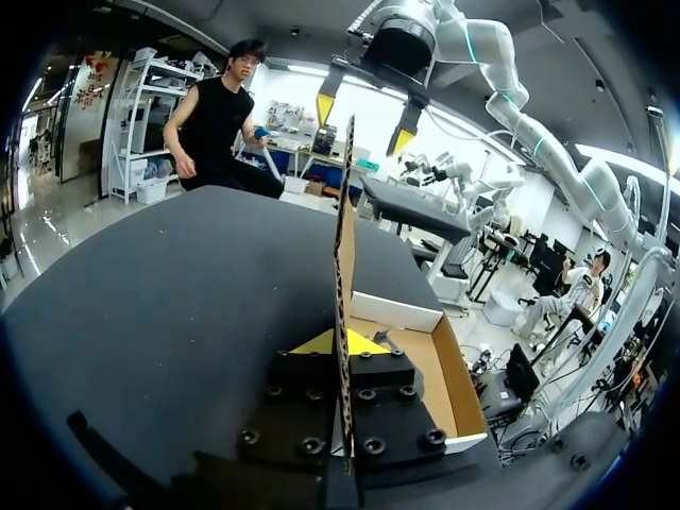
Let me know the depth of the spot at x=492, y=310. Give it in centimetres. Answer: 182.9 centimetres or so.
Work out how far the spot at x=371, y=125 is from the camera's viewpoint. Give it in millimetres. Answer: Looks like 4218 millimetres.
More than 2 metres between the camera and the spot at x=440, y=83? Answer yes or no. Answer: Yes.
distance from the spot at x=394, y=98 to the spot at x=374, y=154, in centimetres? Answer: About 139.5 centimetres, straight-line.
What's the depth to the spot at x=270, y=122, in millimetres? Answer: It's 4184 millimetres away.
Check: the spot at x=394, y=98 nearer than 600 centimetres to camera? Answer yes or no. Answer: Yes.
